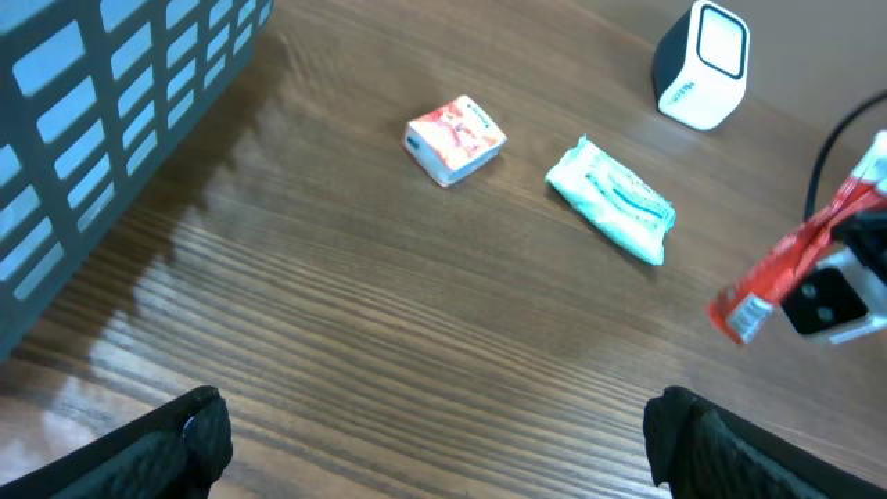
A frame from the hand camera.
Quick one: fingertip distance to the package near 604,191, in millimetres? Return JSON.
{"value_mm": 333}

